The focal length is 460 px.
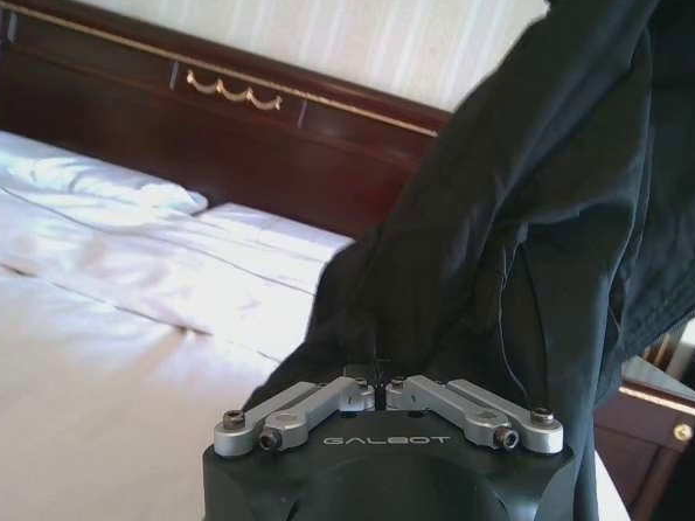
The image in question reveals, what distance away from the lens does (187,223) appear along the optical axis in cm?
99.7

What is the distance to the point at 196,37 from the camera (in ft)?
5.332

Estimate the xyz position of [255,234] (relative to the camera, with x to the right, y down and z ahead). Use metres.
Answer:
(-0.251, -0.072, 1.261)

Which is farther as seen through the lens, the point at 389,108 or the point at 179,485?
the point at 389,108

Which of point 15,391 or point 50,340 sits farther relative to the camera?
point 50,340

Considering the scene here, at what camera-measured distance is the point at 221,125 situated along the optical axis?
1.668 m

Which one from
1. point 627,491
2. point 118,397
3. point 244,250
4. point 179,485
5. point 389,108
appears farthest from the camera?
point 389,108

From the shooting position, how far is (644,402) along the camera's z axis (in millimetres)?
1203

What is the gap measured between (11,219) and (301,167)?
3.442 ft

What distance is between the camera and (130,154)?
1.707 metres

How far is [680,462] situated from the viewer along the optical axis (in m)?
1.251

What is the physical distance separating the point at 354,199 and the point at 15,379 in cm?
133.9

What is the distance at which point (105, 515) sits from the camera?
317mm

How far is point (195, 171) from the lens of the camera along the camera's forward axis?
67.10 inches

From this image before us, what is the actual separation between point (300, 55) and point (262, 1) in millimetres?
229

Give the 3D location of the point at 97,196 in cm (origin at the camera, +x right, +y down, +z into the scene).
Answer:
(-52.2, -13.3, 96.0)

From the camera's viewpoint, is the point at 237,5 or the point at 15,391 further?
the point at 237,5

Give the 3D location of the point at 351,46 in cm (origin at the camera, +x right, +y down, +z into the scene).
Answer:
(1.3, -76.5, 164.5)

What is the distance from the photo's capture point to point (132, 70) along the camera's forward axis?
1650mm

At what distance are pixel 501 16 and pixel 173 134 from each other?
124.2 centimetres

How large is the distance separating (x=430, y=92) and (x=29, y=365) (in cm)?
152.2

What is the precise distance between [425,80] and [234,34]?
2.327ft

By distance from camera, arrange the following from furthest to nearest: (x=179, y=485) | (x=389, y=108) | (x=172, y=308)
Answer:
(x=389, y=108) → (x=172, y=308) → (x=179, y=485)
